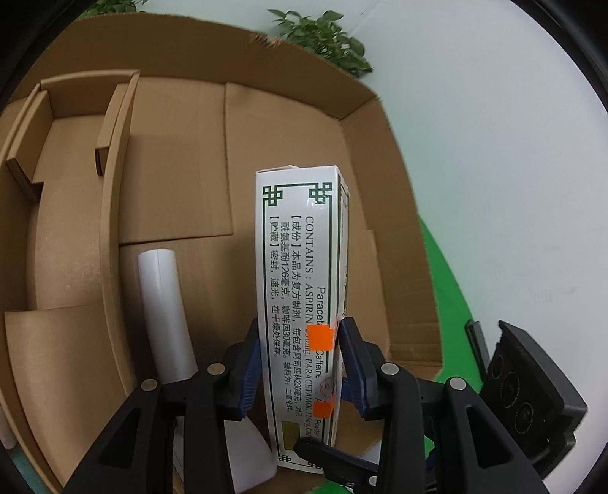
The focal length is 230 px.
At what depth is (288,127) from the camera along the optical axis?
0.209 meters

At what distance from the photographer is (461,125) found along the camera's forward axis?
1.619 feet

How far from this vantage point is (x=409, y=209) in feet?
0.725

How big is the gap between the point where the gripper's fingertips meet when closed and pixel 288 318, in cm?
3.1

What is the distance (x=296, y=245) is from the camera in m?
0.097

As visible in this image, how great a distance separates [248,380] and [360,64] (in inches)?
38.62

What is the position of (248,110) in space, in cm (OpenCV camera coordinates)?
(-5.4, -14.0, 18.2)

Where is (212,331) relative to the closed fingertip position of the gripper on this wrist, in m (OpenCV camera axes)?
(-0.061, 0.011, 0.009)

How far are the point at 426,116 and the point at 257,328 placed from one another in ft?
2.568

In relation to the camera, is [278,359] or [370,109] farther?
[370,109]

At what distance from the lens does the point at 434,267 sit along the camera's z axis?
0.496m

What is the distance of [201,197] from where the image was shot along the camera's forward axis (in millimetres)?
148

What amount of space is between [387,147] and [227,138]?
16.8 centimetres

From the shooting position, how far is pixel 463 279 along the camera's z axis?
583mm

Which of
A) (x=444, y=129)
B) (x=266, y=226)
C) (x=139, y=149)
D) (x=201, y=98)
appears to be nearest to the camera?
(x=266, y=226)

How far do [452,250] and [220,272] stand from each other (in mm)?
667

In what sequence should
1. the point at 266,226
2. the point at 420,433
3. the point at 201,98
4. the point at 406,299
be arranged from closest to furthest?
the point at 420,433 < the point at 266,226 < the point at 201,98 < the point at 406,299

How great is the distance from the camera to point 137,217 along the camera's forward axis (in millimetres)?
118

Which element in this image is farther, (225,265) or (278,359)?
(225,265)

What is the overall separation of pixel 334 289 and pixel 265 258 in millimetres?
32

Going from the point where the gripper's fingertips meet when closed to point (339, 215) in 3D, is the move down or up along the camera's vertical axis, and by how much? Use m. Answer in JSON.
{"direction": "up", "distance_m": 0.053}

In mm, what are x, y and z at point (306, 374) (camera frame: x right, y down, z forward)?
(0, 54, 103)

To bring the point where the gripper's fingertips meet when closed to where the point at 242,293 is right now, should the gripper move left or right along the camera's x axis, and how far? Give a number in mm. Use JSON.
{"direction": "left", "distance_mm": 44}

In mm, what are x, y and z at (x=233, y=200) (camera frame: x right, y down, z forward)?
(-53, -45, 163)

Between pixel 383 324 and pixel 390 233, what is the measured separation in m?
0.100

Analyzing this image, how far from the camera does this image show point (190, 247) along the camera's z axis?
0.452 ft

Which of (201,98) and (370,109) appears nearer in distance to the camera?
(201,98)
